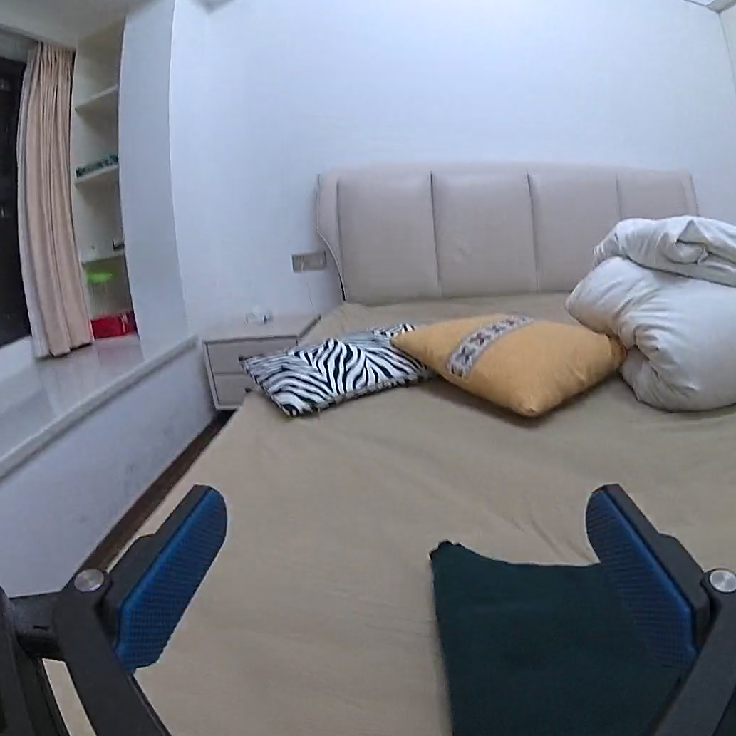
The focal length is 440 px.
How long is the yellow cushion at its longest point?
42.3 cm.
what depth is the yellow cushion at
71.6 cm.
